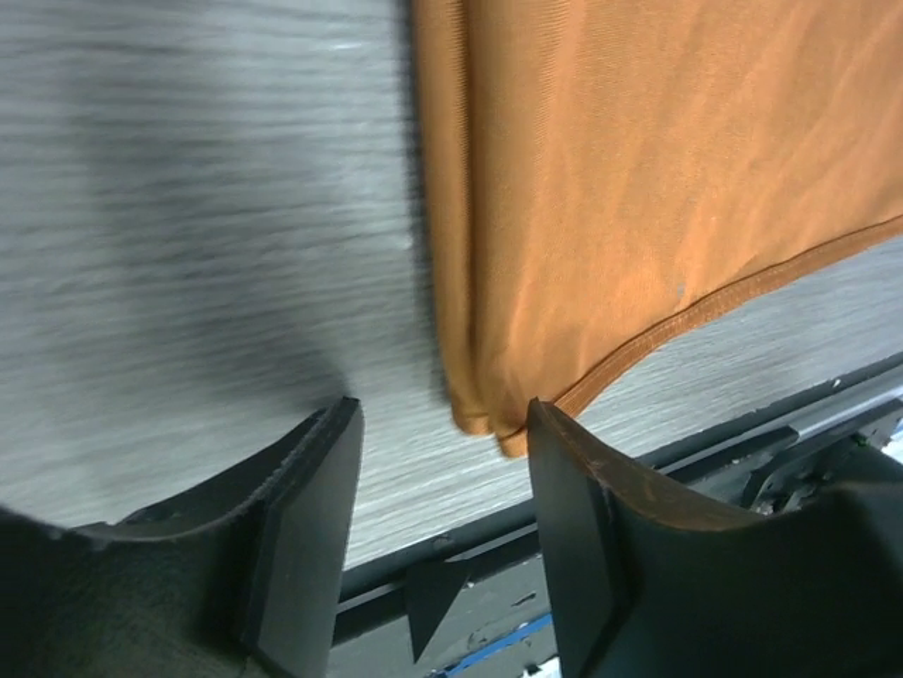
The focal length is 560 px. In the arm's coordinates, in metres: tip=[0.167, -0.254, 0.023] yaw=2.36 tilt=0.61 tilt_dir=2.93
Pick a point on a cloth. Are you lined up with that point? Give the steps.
Cloth: at (641, 163)
Spot straight below the gripper: (414, 381)
Error right in the image: about 0.074 m
Error up in the image: about 0.053 m
Image right, in the arm's axes = (cos(yaw), sin(yaw)) = (cos(2.36), sin(2.36)) = (-0.710, 0.704)
Image up, in the arm's axes = (-sin(yaw), cos(yaw)) = (-0.704, -0.710)
Move = error right * image right + error up * image up = 0.074 * (-0.710, 0.704) + 0.053 * (-0.704, -0.710) = (-0.090, 0.014) m
New position = tip + move = (0.167, -0.254) + (-0.090, 0.014) = (0.077, -0.240) m
Distance to move = sqrt((-0.090)^2 + 0.014^2) = 0.091 m
Lined up (within 0.02 m)? 0.091 >= 0.02, so no
